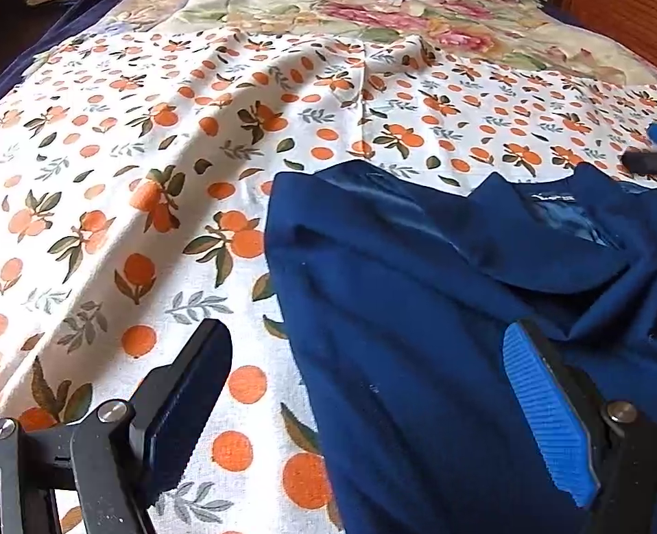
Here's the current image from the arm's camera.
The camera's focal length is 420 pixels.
Input: Distance of the orange-print bedsheet located at x=103, y=183 from the lens? Tell me briefly.
Output: It's about 30.1 cm away.
Input: From the orange-print bedsheet located at x=103, y=183, how far is the floral blanket located at x=378, y=12? Tell me briefly.
Output: 75.8 cm
Input: Estimate the real-world distance between the dark blue garment located at x=446, y=307 and the spot at x=396, y=166. Tell me briefly.
Output: Best guess: 18.3 cm.
